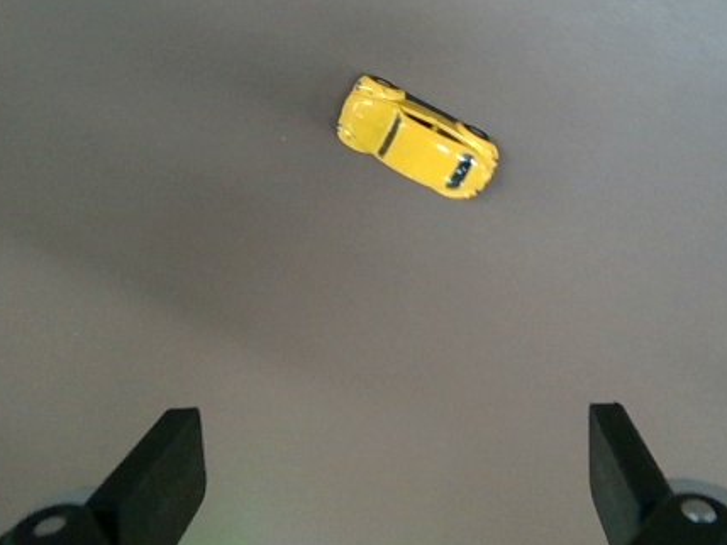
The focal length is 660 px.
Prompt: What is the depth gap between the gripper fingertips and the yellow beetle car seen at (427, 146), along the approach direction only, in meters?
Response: 0.242 meters.

